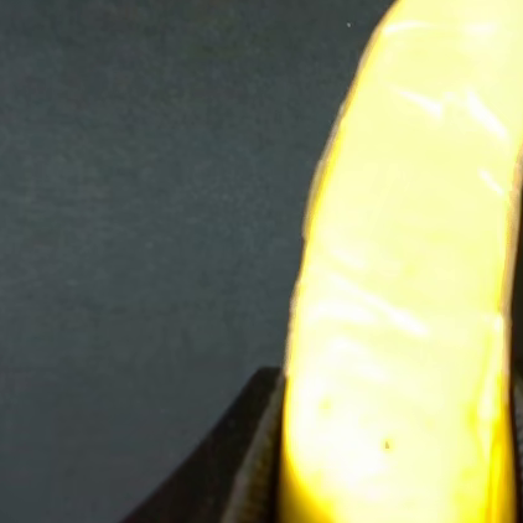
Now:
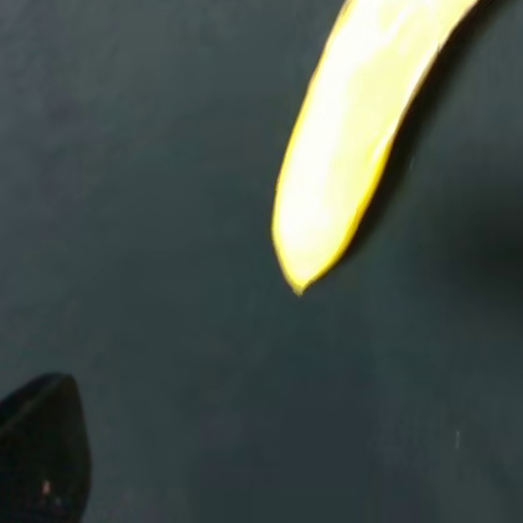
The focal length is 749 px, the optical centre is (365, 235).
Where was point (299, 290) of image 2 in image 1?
out of view
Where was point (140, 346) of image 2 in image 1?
out of view
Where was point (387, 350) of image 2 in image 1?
out of view
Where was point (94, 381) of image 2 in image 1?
out of view
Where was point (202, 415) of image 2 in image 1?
out of view
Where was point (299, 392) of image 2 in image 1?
out of view
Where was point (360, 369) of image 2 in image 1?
out of view
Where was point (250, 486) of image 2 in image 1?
out of view
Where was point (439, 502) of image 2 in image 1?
out of view
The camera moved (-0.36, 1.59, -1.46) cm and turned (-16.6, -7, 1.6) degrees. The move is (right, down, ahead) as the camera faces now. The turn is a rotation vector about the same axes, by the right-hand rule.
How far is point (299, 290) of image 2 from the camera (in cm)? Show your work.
In image 1: out of view, so can't triangulate
Estimated depth ≈ 27.7 cm
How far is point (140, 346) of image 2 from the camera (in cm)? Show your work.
In image 1: out of view, so can't triangulate
Estimated depth ≈ 28.6 cm
